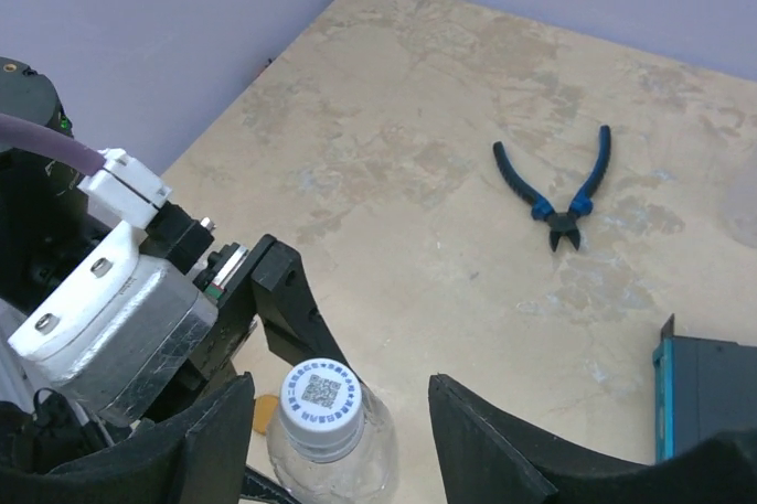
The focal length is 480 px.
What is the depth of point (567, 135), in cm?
52.3
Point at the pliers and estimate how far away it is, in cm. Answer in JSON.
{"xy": [562, 221], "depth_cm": 46.4}
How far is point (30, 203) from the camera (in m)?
0.17
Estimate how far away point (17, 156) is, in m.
0.16
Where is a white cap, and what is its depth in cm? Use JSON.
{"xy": [321, 416], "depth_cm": 16.4}
